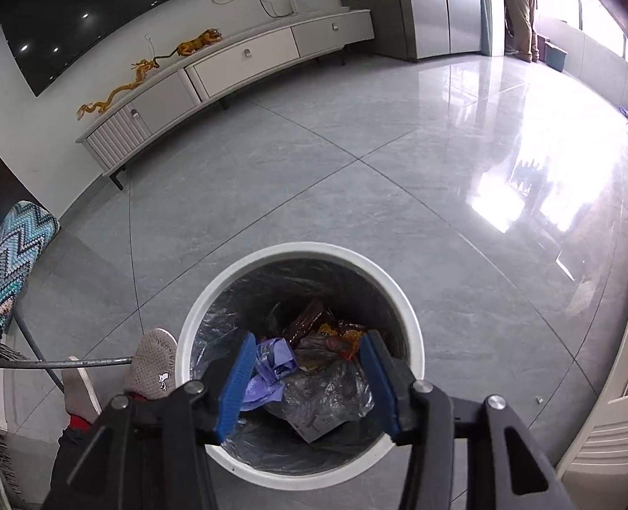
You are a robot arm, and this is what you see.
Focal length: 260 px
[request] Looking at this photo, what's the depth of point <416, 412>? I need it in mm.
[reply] From the lens, point <416, 412> is about 65 millimeters away.
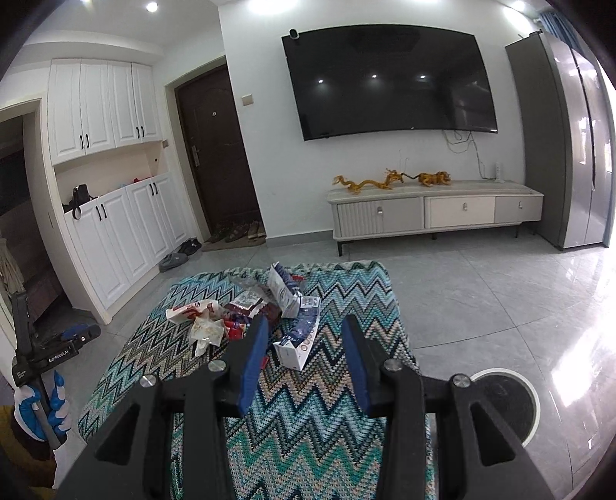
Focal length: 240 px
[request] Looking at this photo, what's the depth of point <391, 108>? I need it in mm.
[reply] From the lens, point <391, 108> is about 1308 millimeters away.
